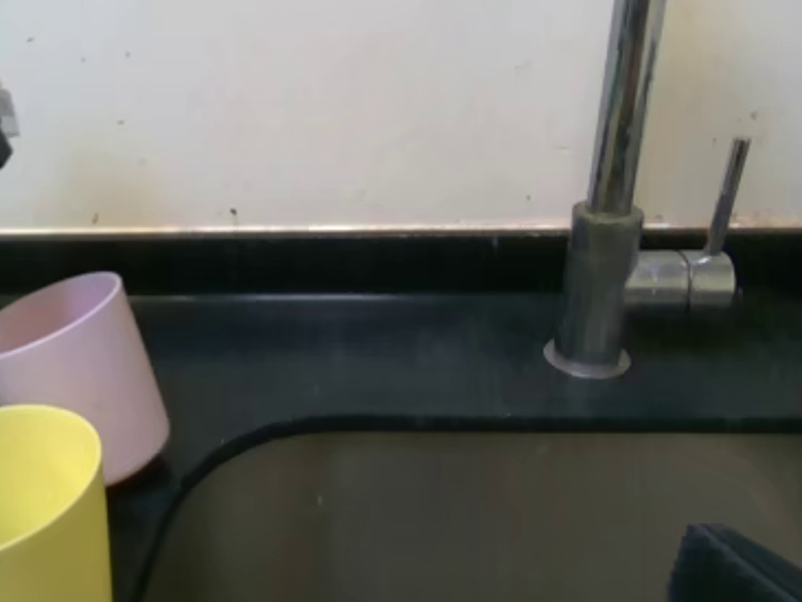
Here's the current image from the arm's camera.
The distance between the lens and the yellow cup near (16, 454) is 27.2 centimetres.
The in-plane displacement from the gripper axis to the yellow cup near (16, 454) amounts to 12.0 centimetres to the left and 10.6 centimetres down.
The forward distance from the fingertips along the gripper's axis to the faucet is 29.1 centimetres.
